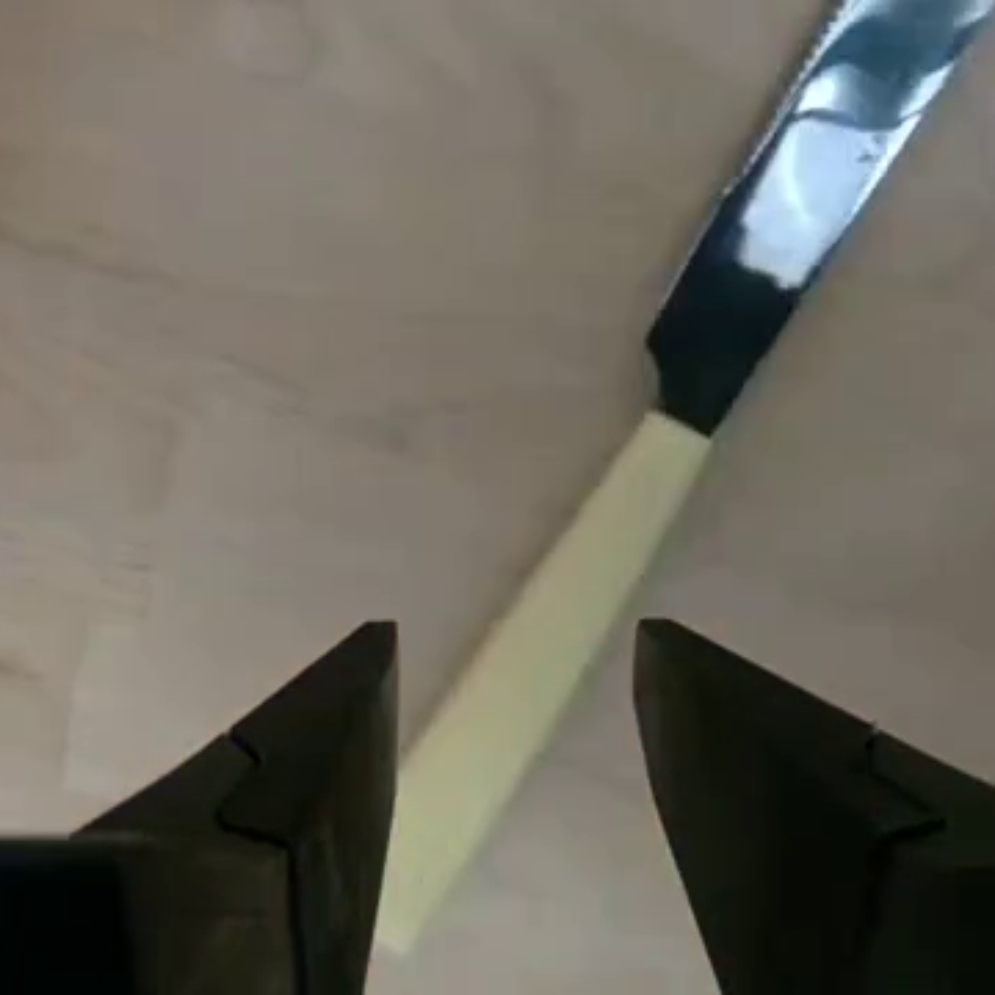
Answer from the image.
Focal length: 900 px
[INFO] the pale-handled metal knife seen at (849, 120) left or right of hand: Right.
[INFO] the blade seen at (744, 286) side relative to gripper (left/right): Right.
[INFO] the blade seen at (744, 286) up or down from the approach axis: Up.
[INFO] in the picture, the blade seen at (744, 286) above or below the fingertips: Above.
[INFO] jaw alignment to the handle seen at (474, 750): Left 2 millimetres, down 44 millimetres.
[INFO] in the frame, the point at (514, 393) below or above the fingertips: Above.
